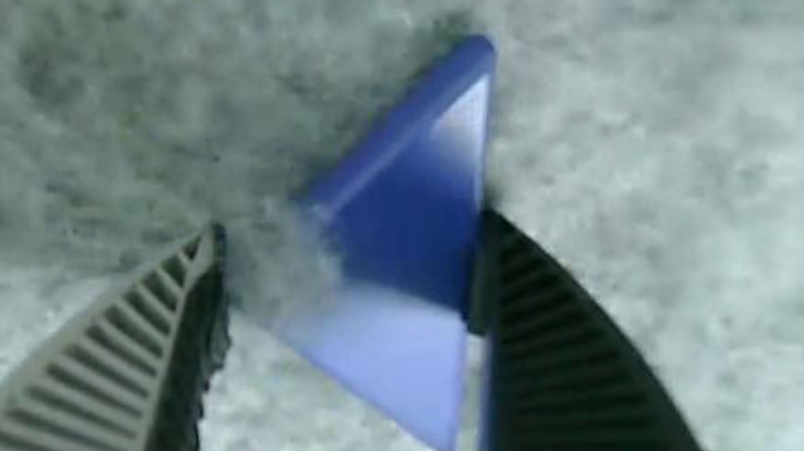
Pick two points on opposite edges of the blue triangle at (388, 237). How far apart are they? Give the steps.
True span ≈ 2.2 cm
Edge pixels: (317, 230), (474, 246)
Apparent span = √((474 - 317)² + (246 - 230)²) = 158 px
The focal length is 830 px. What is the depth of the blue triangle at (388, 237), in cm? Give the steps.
Depth = focal length · true span / apparent span = 830 · 2.2 / 158 = 11.6 cm
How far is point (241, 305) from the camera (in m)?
0.12
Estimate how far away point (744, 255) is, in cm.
12.4
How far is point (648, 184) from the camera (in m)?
0.12
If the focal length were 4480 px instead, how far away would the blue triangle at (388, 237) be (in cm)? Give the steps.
Depth = focal length · true span / apparent span = 4480 · 2.2 / 158 = 62.4 cm
